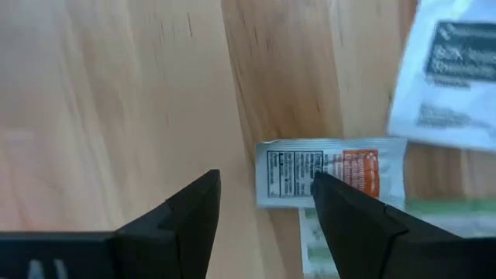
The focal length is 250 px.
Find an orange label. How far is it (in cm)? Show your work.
Location: (360, 160)
Opposite edges: (342, 173), (378, 173)
Size in the image = 378 - 342 = 36 px
Physical size ~ 1.4 cm
Distance = focal length * physical size / size in the image = 250 * 1.4 / 36 = 9.7 cm
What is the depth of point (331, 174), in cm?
10.7
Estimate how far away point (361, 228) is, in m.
0.071
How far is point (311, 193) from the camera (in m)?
0.109
